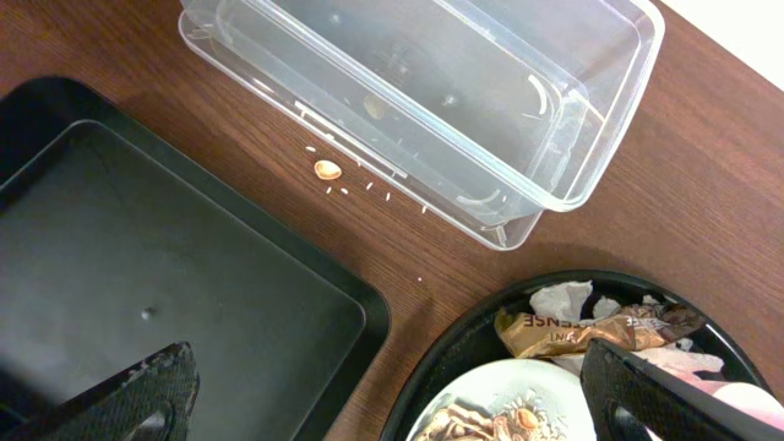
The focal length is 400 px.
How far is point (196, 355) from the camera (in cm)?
26.0
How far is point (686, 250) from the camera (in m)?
0.372
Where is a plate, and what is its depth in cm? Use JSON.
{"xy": [507, 385], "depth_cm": 28.7}
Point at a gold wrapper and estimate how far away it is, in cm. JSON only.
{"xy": [534, 336], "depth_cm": 27.5}
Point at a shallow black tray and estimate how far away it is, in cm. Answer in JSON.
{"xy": [469, 347], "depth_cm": 29.9}
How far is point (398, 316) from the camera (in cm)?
29.7
